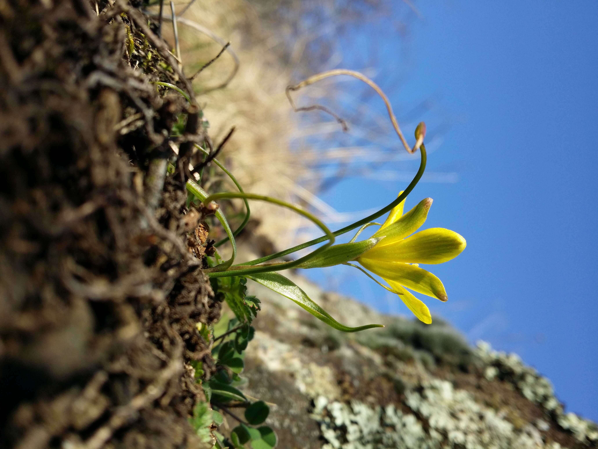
Input: What size is the small green leaflet located at [302, 300] along its longest edge? Tell me briefly.
Output: A ruler laid along the small green leaflet located at [302, 300] would read about 2.0 cm.
Input: Tell me if the yellow flower located at [411, 254] would slide into a 3 cm opening without touching the sides.
Output: yes
Input: Estimate the physical length of the yellow petal located at [421, 248] from the picture. Tell me briefly.
Output: The maximum extent of the yellow petal located at [421, 248] is roughly 1.5 cm.
